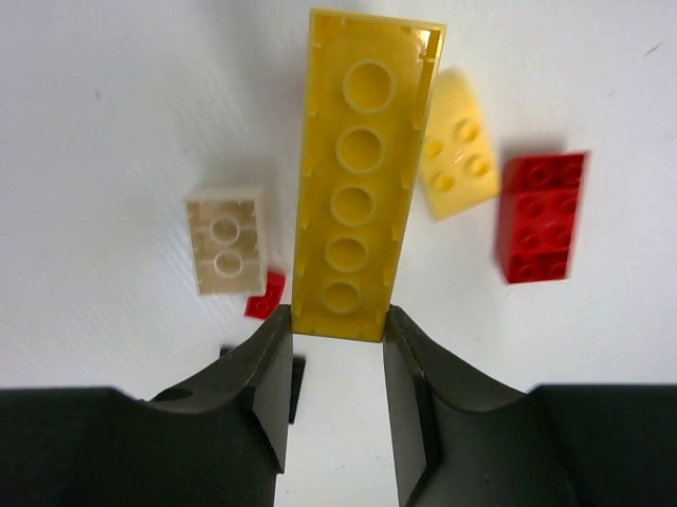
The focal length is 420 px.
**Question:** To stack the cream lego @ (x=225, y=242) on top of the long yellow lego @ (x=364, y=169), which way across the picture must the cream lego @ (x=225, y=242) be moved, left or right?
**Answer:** right

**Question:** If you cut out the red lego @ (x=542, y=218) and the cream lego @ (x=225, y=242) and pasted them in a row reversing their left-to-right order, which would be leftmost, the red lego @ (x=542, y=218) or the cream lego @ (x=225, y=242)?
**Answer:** the red lego

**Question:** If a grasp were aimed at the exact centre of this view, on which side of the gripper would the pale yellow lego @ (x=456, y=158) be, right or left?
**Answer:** right

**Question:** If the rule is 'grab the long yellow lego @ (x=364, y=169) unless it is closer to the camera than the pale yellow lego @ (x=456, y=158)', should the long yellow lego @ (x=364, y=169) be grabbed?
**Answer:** no

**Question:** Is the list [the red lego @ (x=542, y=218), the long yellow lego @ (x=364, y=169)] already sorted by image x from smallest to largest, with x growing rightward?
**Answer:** no

